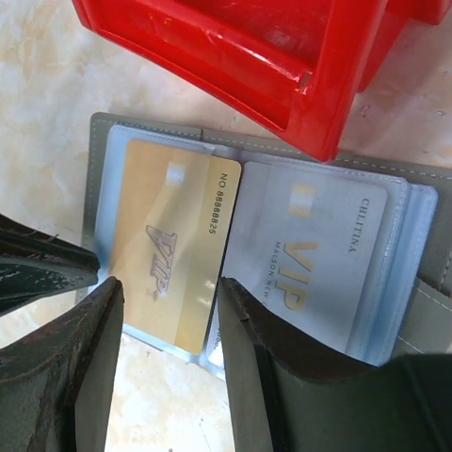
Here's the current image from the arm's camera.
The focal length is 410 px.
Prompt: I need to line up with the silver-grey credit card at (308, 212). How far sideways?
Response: right 4.8 centimetres

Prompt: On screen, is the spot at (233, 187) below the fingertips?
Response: no

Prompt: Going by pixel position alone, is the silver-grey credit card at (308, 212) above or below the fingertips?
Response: above

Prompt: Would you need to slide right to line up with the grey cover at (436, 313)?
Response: yes

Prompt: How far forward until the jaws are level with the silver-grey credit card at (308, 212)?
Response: ~1.6 centimetres

